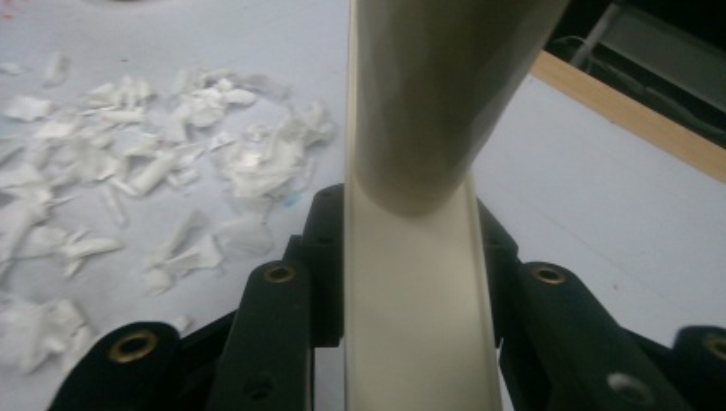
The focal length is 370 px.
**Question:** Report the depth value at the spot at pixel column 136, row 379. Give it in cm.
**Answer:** 5.2

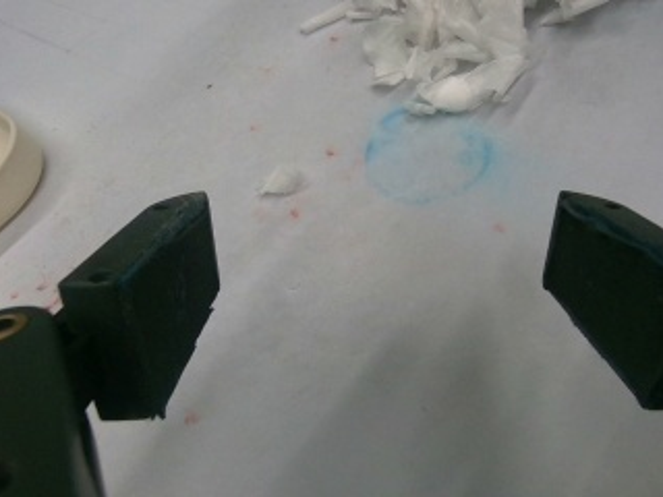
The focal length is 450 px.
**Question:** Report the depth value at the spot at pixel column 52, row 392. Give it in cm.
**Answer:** 6.0

